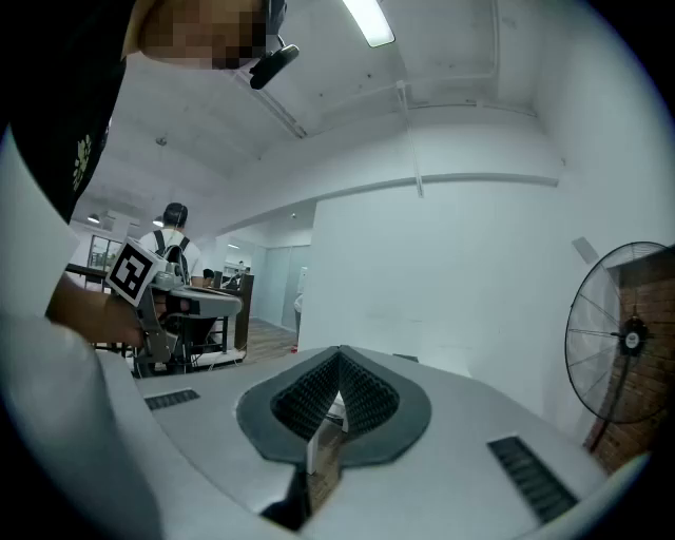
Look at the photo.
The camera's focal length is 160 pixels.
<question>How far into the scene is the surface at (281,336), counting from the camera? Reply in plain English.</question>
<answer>I'd say 11.5 ft.</answer>
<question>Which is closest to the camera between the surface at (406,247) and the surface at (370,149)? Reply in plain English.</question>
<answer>The surface at (406,247) is closer.</answer>
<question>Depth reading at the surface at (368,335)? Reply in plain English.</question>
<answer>The depth is 3.8 ft.</answer>
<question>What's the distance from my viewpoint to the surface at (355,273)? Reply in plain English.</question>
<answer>Maybe 4.3 ft.</answer>
